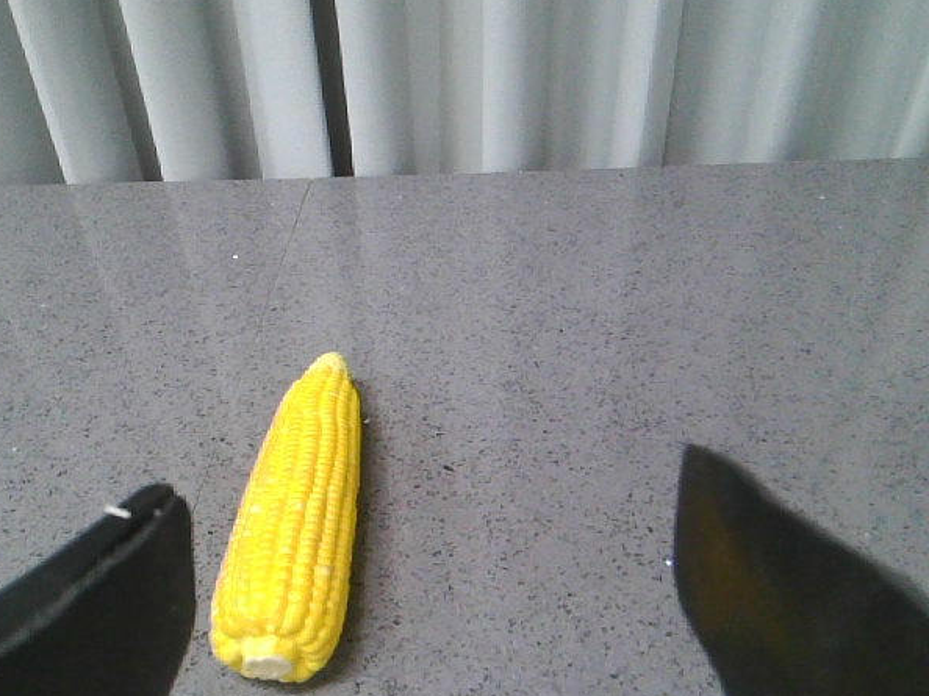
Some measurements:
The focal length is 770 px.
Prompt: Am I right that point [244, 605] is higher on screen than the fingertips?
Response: No

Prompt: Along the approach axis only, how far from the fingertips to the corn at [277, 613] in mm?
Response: Approximately 124 mm

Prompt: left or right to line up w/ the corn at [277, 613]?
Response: Left

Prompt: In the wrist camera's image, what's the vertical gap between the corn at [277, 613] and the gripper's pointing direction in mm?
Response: Down by 123 mm

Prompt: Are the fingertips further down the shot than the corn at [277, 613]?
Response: No

